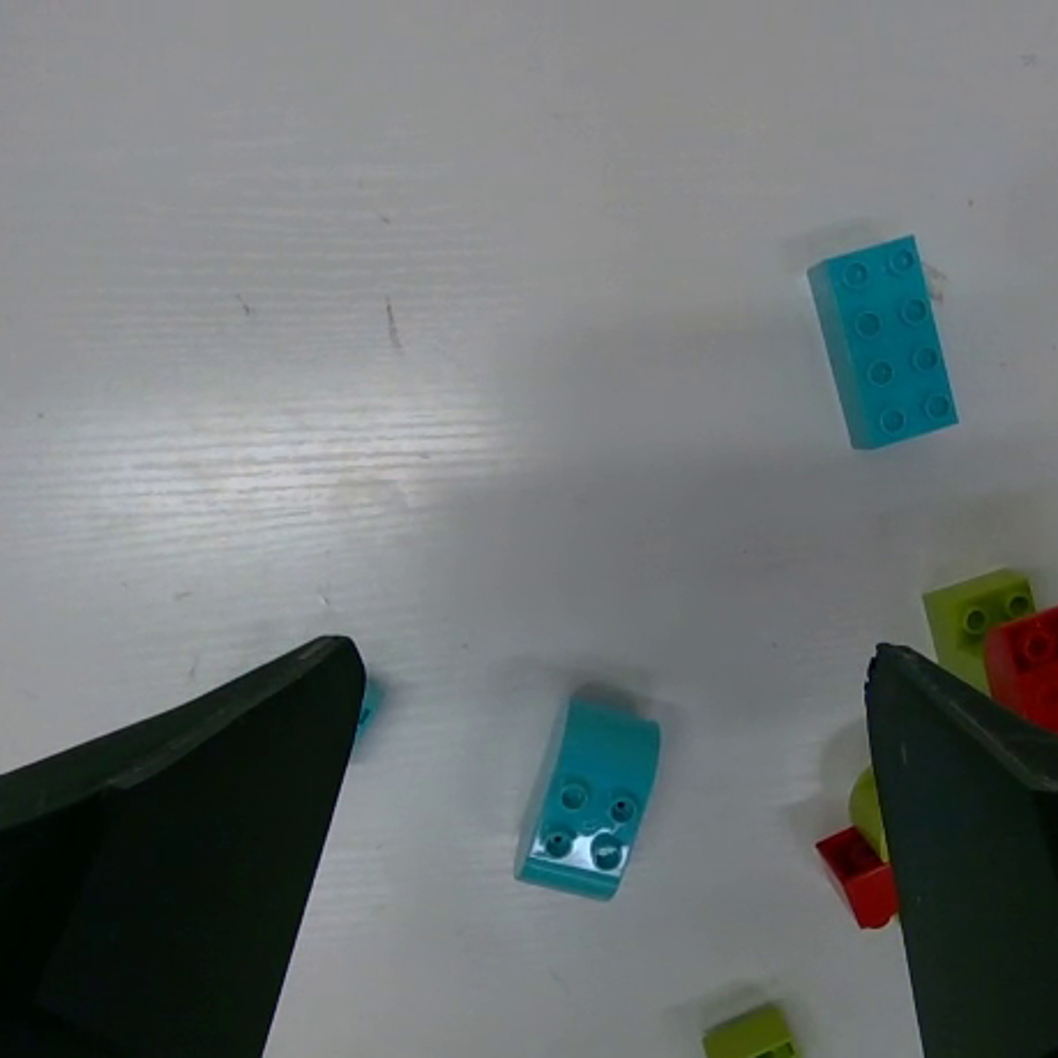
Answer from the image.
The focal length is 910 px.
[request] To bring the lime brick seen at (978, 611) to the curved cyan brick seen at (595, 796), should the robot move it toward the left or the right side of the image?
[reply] Left.
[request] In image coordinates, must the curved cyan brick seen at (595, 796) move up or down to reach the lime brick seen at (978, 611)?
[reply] Up.
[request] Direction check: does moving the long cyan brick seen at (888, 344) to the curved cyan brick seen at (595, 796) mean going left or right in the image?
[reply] Left.
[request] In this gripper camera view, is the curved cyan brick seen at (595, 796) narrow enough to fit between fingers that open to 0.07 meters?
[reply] Yes.
